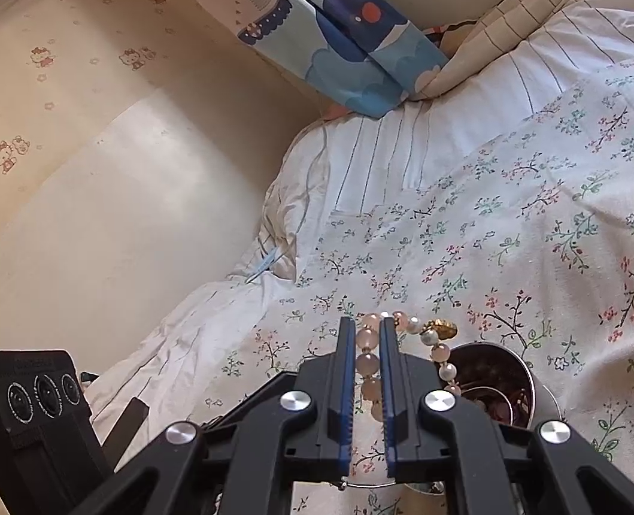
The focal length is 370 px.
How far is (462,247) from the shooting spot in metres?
0.338

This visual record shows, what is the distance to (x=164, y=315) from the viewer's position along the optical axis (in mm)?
854

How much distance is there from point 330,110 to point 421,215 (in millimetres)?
600

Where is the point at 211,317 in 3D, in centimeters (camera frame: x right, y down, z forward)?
(-19.6, 11.0, 65.8)

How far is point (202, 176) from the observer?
1002 mm

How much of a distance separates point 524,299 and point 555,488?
0.221m

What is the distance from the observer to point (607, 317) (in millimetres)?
168

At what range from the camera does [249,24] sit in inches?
34.82

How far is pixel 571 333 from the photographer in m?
0.191

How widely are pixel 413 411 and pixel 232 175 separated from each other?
41.02 inches

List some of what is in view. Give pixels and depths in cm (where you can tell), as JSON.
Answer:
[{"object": "gold charm", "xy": [446, 329]}, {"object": "tin", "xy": [509, 390], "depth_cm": 17.8}, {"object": "wall", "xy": [66, 199], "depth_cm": 78.8}]

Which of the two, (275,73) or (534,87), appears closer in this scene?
(534,87)

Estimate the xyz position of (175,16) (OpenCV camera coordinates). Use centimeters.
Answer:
(-57.1, -89.0, 110.4)

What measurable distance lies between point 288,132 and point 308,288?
0.751 m

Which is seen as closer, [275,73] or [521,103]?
[521,103]

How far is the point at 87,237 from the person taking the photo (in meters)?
0.798

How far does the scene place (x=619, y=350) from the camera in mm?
141

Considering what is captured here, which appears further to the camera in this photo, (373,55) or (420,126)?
(373,55)
